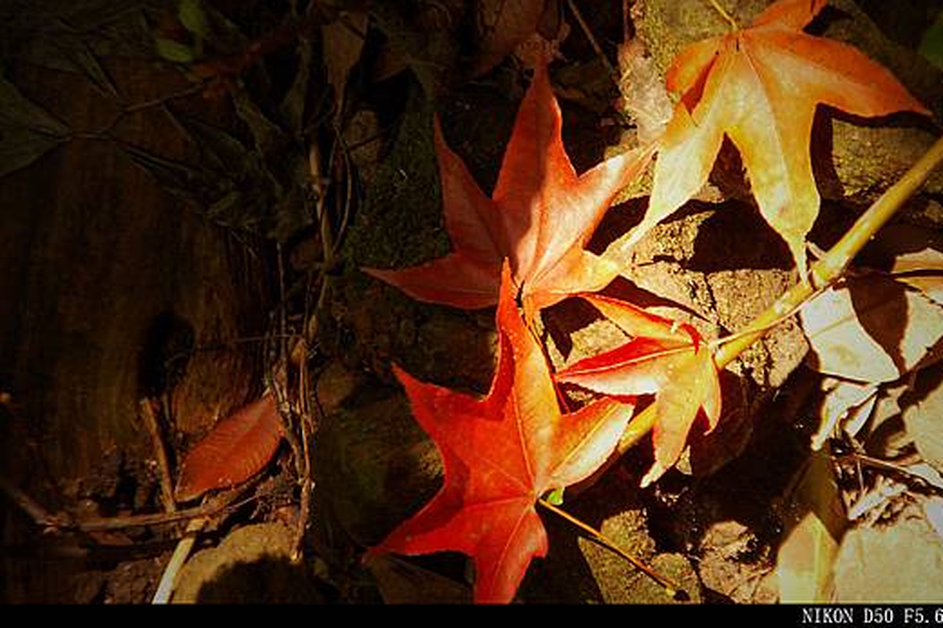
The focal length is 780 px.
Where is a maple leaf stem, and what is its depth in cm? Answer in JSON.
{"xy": [820, 268], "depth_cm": 17.8}
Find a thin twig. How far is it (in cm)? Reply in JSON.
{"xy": [934, 482], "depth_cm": 22.2}
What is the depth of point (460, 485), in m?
0.17
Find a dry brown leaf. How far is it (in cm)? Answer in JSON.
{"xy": [880, 330], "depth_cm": 20.4}
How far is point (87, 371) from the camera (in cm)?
19.9
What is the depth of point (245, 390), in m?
0.22
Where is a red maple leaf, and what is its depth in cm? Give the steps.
Location: (504, 458)
Opposite edges: (475, 596), (507, 266)
Apparent size = sqrt((507 - 475)**2 + (596 - 266)**2) = 332 px
Real size ~ 7.4 cm
Distance from the camera = focal length * real size / apparent size = 780 * 7.4 / 332 = 17.4 cm
